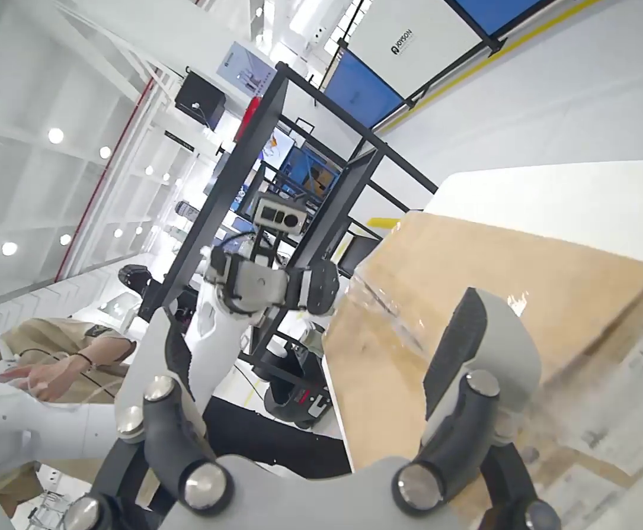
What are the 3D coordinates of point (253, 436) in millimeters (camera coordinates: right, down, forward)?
(-202, 511, 826)

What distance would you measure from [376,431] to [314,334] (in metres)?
0.867

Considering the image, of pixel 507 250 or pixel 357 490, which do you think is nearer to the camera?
pixel 357 490

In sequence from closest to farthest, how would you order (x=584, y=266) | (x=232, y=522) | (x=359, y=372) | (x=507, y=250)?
(x=232, y=522), (x=584, y=266), (x=507, y=250), (x=359, y=372)

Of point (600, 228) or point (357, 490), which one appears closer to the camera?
point (357, 490)

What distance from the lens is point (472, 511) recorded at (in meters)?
0.159

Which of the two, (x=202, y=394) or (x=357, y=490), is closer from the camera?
(x=357, y=490)

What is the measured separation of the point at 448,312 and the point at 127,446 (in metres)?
0.216

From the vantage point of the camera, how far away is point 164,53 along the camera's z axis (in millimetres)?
3059

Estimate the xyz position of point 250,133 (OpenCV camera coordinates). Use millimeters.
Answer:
(-192, -346, 775)

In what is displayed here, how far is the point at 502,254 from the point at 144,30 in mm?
4256

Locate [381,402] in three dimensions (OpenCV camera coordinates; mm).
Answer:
(52, 123, 248)

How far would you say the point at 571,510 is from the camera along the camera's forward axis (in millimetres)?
182

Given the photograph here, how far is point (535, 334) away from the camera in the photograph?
157 mm

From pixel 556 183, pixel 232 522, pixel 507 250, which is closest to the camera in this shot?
pixel 232 522

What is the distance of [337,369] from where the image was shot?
35.1 centimetres

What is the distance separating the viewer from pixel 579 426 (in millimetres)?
152

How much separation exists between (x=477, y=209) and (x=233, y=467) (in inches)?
22.94

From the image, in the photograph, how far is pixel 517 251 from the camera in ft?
0.673

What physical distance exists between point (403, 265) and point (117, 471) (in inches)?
12.13

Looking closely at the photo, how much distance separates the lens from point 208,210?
2.520 feet

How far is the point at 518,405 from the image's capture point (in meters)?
0.072

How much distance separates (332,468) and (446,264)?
906 mm
